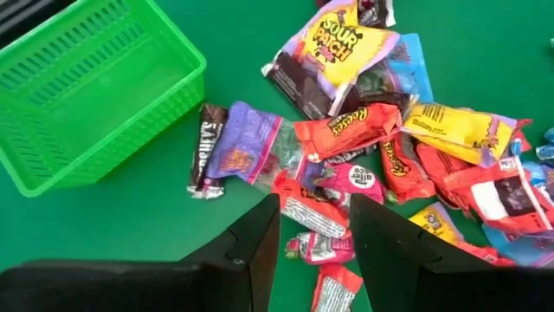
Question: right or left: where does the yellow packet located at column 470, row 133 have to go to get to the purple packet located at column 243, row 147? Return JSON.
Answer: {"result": "left"}

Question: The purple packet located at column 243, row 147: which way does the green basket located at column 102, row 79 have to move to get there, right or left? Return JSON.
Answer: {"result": "right"}

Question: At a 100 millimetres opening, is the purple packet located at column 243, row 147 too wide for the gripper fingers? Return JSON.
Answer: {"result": false}

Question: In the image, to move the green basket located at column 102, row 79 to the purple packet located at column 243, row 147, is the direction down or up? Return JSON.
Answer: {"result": "down"}

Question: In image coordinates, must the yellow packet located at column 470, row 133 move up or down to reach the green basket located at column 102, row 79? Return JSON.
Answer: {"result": "up"}

